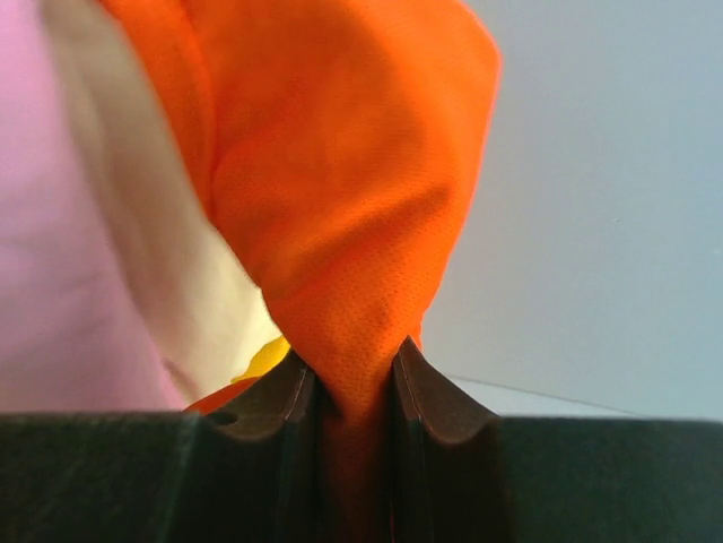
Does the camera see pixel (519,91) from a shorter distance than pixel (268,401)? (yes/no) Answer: No
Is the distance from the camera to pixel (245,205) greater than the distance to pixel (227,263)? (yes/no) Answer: No
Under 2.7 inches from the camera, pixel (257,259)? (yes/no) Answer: No
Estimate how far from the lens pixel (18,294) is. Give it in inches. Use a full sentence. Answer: The z-distance from the camera to pixel (18,294) is 5.2 inches.
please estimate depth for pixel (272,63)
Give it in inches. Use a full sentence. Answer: Judging by eye, pixel (272,63) is 4.7 inches from the camera.
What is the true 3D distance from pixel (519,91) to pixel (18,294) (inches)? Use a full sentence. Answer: The straight-line distance between pixel (519,91) and pixel (18,294) is 8.5 inches.
